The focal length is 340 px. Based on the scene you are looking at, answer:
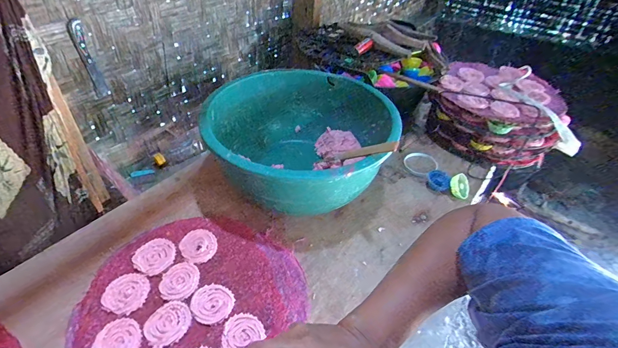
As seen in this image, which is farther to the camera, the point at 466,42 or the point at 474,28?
the point at 466,42

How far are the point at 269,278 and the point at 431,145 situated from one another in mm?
662

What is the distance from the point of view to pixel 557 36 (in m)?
2.056

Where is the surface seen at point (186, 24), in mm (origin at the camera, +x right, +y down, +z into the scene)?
(-333, -409, 930)

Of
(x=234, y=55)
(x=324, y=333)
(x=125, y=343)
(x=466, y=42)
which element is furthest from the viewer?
(x=466, y=42)

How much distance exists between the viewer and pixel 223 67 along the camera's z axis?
3.616 ft

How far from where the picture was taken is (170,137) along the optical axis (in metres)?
1.055

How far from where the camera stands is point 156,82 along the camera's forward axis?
94.7cm

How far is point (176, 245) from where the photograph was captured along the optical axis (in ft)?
2.309

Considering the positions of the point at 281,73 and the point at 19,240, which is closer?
the point at 19,240

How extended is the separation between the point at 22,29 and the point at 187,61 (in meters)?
0.456

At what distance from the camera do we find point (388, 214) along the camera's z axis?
0.826 metres

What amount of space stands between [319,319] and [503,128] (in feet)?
2.244

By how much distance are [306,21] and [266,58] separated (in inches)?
7.55

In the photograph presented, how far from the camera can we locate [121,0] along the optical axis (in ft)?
2.533

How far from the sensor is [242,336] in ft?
1.876

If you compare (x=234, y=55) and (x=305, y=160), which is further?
(x=234, y=55)

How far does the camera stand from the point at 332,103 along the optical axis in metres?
0.972

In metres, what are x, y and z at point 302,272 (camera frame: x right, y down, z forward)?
(-0.012, 0.198, 0.685)

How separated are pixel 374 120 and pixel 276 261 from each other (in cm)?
44.0

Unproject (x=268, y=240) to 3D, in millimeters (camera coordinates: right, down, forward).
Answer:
(-87, 142, 731)

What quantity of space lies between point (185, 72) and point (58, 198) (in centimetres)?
48.3

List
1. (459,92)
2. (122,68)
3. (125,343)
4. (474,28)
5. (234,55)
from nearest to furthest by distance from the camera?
(125,343), (122,68), (459,92), (234,55), (474,28)
